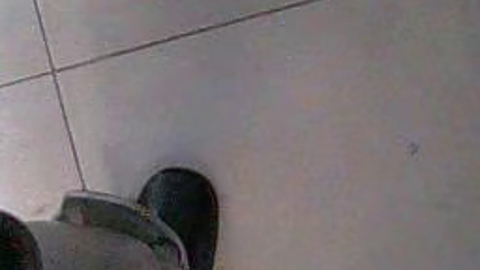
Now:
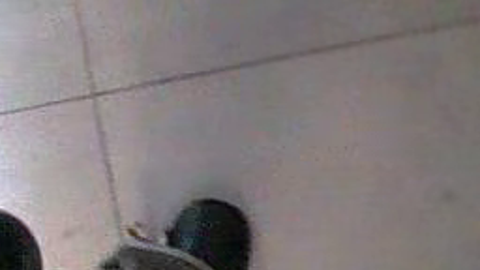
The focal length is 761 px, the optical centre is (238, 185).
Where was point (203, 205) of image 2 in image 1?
[168, 174]
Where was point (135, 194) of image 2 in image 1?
[101, 167]
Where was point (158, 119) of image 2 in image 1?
[118, 90]
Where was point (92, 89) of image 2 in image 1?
[51, 65]
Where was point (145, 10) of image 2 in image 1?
out of view
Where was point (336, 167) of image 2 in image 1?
[299, 127]
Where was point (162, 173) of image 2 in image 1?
[126, 144]
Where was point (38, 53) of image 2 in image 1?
out of view
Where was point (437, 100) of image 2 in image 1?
[396, 53]
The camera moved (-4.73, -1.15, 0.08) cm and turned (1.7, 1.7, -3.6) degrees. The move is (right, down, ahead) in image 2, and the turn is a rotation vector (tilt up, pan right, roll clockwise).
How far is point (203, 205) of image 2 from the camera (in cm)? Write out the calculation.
Match in image 1: (168, 174)
Lens distortion: small
With the camera's turn undone = (168, 174) rotated by (-1.7, -1.7, 3.6) degrees = (145, 191)
Parallax in x = 145 − 203 = -58 px
Pixels from centre = 145 − 238 = -93 px
Depth = (focal length × move right − pixels from centre × move ahead) / parallax = (761 × (-4.73) − (-93) × 0.08) / (-58) = (-3599.53 − (-7.44)) / (-58) = -3592.09 / (-58) = 61.9 cm
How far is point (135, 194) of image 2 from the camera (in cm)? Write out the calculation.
Match in image 1: (101, 167)
Lens distortion: small
With the camera's turn undone = (101, 167) rotated by (-1.7, -1.7, 3.6) degrees = (78, 180)
Parallax in x = 78 − 135 = -57 px
Pixels from centre = 78 − 238 = -160 px
Depth = (focal length × move right − pixels from centre × move ahead) / parallax = (761 × (-4.73) − (-160) × 0.08) / (-57) = (-3599.53 − (-12.8)) / (-57) = -3586.73 / (-57) = 62.9 cm
